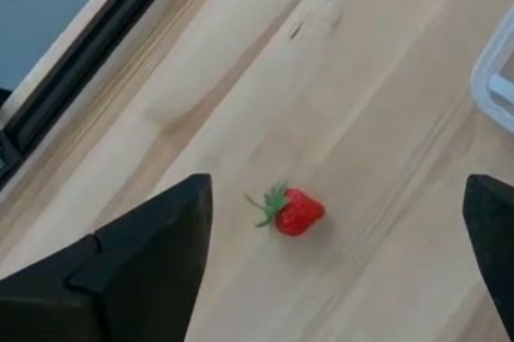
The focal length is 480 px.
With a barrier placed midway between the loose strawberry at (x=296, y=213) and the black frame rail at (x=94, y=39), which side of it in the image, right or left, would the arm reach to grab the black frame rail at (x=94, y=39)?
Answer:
left
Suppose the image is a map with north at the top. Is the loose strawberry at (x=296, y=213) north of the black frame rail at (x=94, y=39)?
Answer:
no
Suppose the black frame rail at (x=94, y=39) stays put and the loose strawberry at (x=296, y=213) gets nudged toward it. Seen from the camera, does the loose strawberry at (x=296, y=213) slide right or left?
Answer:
left
